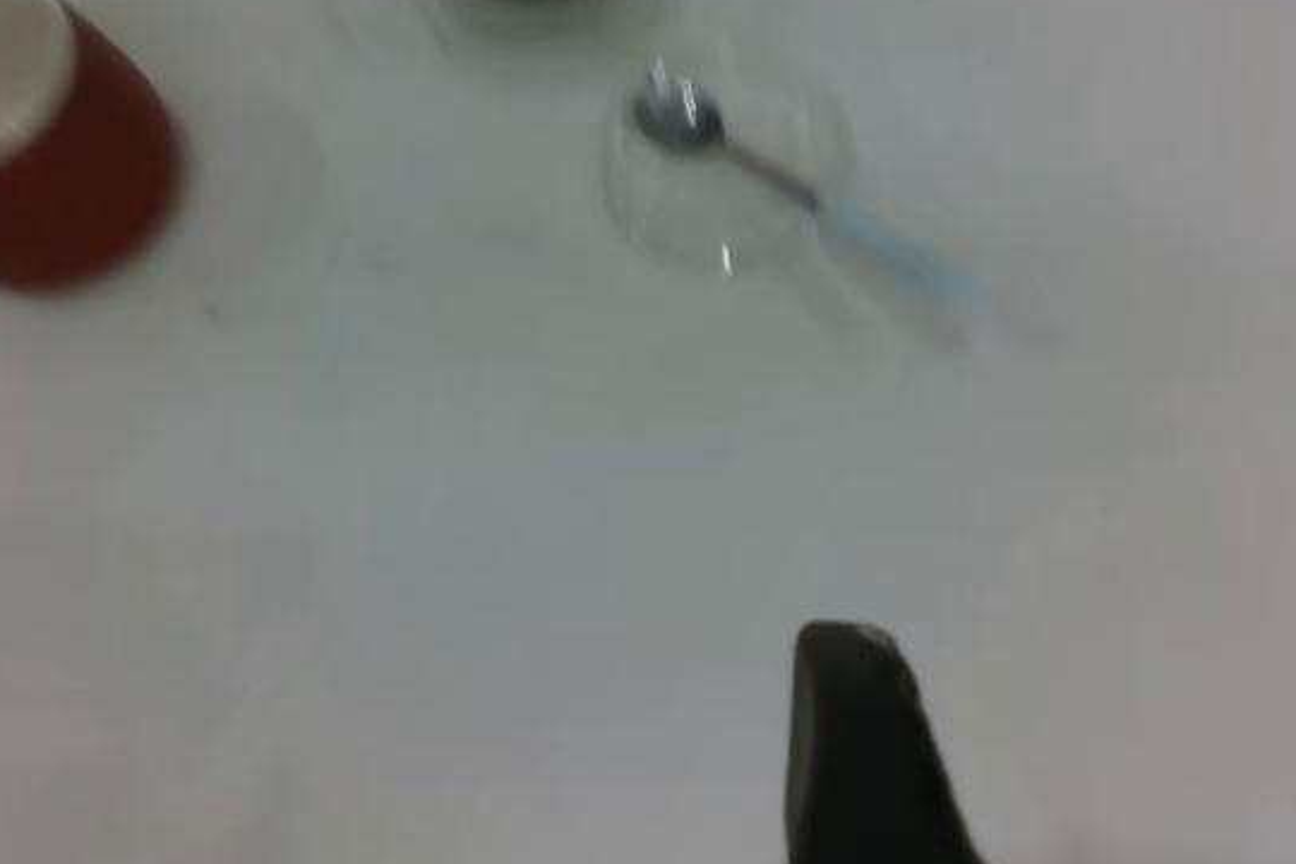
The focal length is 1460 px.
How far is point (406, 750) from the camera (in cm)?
42.9
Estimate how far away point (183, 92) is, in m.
0.537
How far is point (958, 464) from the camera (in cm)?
43.7
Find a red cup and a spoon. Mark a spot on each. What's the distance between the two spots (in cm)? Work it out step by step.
Red cup: pixel (13, 135), depth ≈ 44.4 cm
Spoon: pixel (675, 111), depth ≈ 50.0 cm
Gap across the image ≈ 20.6 cm
Depth gap = 50.0 − 44.4 = 5.6 cm
Total distance = √(gap across the image² + depth gap²) = √(20.6² + 5.6²) = 21.3 cm
